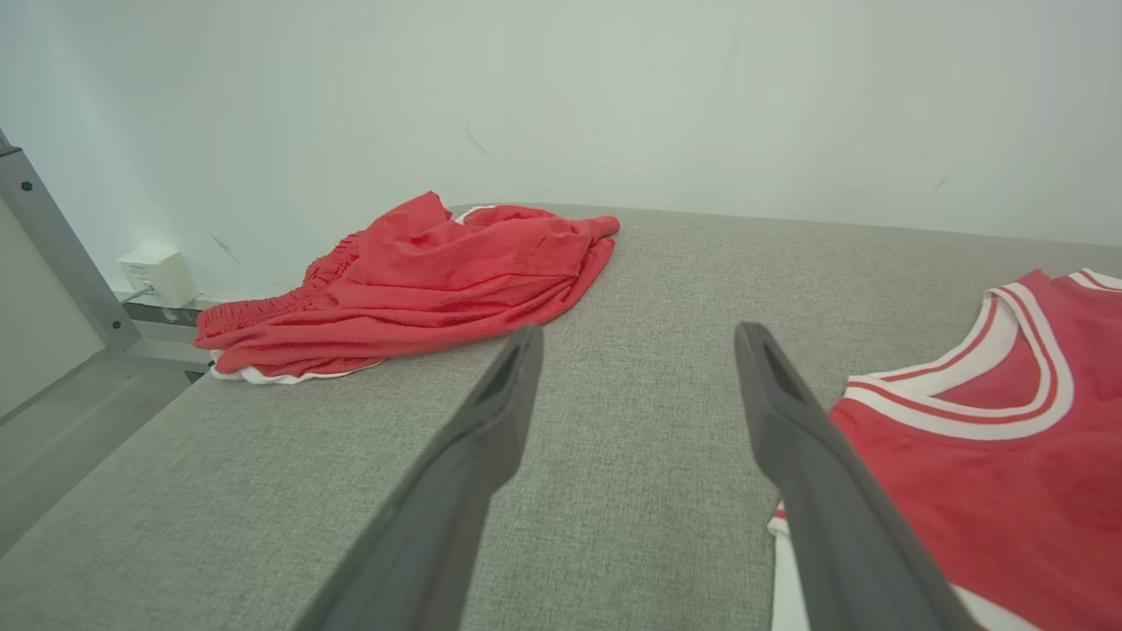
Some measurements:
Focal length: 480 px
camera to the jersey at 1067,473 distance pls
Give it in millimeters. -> It's about 180 mm away.
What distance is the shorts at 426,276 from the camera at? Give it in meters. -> Close to 0.28 m.
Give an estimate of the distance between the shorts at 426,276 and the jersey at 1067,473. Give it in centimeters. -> Approximately 32 cm.
